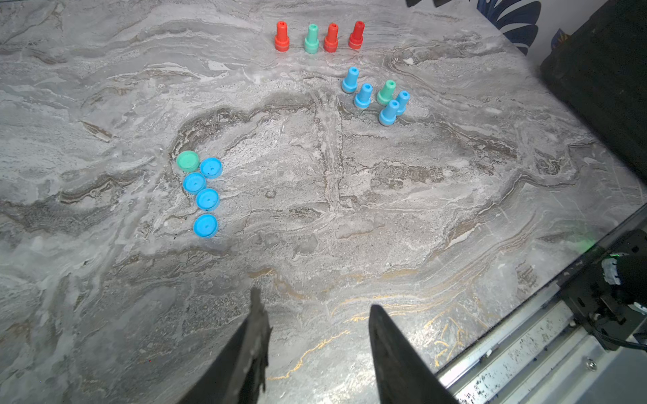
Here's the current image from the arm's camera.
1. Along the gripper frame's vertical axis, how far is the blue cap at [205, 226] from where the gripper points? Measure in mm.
66 down
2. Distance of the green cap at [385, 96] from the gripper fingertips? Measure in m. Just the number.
0.354
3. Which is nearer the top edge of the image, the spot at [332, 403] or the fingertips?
the fingertips
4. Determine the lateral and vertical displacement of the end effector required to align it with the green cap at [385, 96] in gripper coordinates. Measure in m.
0.109 to the right / 0.049 up
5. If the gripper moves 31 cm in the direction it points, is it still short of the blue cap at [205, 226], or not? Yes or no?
no
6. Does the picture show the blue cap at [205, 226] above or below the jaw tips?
above
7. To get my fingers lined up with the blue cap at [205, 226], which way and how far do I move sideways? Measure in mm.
131 to the left
